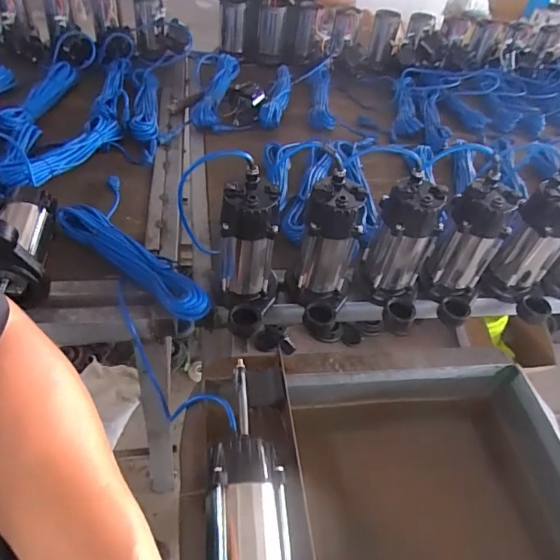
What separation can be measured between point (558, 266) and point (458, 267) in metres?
0.234

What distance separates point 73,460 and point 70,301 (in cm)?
55.2

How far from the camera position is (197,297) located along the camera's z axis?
764 mm

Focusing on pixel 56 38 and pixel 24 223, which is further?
pixel 56 38

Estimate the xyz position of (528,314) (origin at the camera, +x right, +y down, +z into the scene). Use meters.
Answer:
(0.466, 0.064, 0.862)

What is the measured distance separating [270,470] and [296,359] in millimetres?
228

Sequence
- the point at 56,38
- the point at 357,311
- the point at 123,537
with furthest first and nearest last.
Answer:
the point at 56,38
the point at 357,311
the point at 123,537

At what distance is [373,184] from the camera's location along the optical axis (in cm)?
115.7

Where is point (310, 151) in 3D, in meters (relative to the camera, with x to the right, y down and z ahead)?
(0.074, -0.312, 1.116)

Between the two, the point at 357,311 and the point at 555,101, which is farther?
the point at 555,101

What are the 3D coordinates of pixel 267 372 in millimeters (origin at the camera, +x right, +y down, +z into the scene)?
(-20, 153, 754)

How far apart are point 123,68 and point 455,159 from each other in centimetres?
92.3

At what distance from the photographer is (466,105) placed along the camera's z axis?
1.436m

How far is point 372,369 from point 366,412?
18.2cm

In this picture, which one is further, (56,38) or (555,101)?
(555,101)

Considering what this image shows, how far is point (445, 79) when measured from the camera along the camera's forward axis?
1437 mm

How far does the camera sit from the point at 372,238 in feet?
2.873

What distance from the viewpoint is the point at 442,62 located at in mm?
1526

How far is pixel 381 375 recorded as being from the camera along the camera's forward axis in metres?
0.785

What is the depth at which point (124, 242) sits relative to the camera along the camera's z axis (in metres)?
0.834

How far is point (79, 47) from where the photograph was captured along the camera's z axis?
3.981 ft

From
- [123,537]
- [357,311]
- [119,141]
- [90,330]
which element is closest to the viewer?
[123,537]

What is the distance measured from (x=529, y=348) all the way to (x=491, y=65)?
1.066m
